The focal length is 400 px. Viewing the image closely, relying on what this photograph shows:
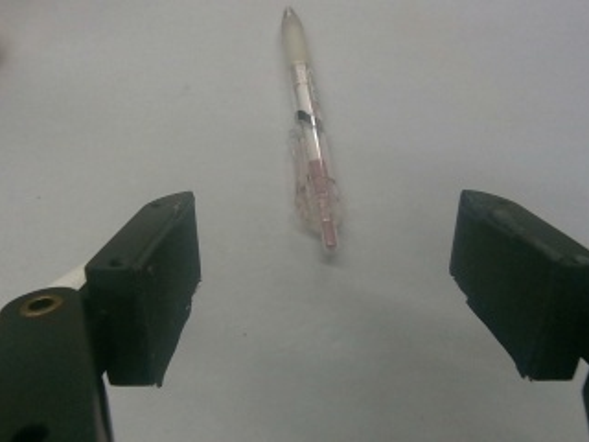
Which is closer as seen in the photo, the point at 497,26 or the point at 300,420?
the point at 300,420

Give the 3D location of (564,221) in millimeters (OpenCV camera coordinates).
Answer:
(99, 0, 145)

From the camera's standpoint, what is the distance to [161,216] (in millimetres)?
88

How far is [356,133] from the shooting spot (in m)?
0.174

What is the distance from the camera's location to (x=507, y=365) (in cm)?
12.0

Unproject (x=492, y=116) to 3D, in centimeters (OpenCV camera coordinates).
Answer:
(8.7, -4.6, 17.4)

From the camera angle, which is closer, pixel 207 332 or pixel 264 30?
pixel 207 332

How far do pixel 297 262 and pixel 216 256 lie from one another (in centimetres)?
3.0

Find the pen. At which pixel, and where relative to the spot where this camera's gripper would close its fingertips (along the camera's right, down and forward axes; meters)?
(310, 139), offset (-0.003, -0.042, 0.053)

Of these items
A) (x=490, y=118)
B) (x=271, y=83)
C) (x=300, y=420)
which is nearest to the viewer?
(x=300, y=420)

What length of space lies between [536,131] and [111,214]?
0.590 feet

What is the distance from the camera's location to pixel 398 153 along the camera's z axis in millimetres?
166

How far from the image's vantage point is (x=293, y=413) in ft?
0.383

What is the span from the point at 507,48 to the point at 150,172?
18.1 centimetres

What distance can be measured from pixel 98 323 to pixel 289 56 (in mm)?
171

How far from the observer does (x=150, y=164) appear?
6.77 inches

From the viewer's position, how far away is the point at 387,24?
213mm

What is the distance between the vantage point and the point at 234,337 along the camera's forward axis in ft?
0.426
